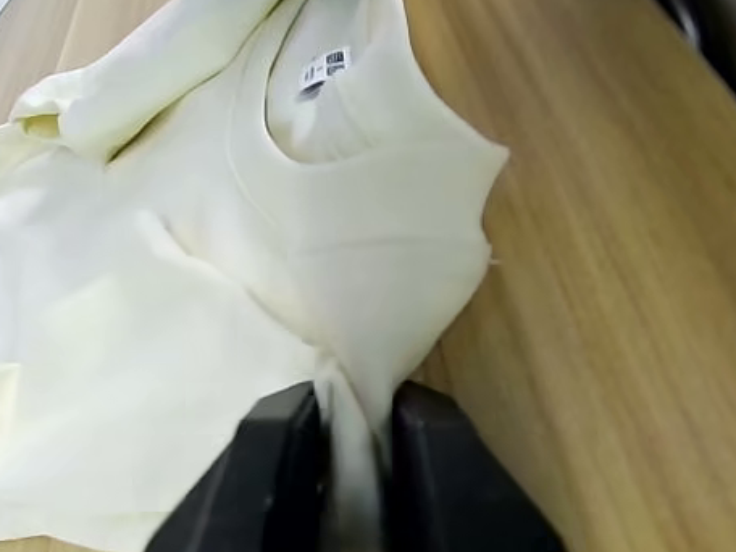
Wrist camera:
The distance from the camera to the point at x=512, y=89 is 13.0 centimetres.
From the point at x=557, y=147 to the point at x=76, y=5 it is 49.9 centimetres.
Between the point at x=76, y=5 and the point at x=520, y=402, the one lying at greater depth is the point at x=76, y=5.
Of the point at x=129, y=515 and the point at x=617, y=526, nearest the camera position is the point at x=617, y=526.
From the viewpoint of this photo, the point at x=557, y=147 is 11.6 centimetres away.
